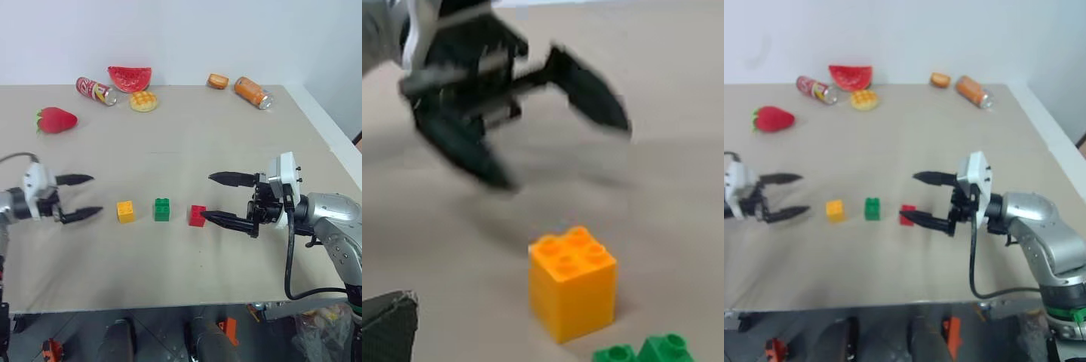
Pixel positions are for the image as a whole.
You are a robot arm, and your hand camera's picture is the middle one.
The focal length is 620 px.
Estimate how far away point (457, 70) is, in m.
0.338
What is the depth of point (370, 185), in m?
0.398
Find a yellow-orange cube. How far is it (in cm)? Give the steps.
Pixel: (574, 281)
Endpoints: (573, 227), (573, 339)
Size in pixels = 339 - 227 = 112 px
Real size ≈ 5.1 cm
Distance from the camera = focal length * real size / size in pixels = 620 * 5.1 / 112 = 28.2 cm
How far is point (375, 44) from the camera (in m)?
0.358
